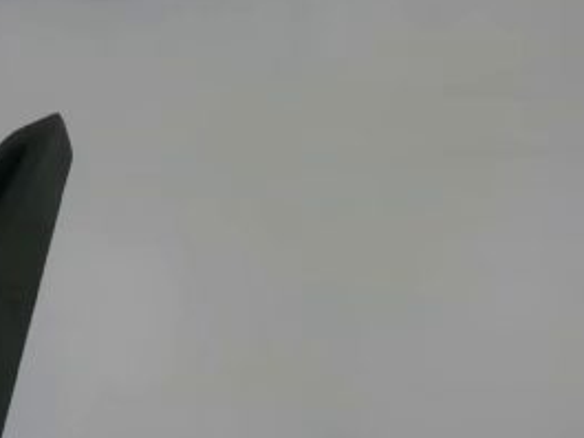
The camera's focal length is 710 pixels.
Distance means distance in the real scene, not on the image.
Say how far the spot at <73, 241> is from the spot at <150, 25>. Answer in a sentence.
That's roughly 0.163 metres.
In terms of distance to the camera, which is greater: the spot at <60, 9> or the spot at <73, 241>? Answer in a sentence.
The spot at <60, 9> is further.
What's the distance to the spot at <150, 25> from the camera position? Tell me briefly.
Approximately 0.405 metres.
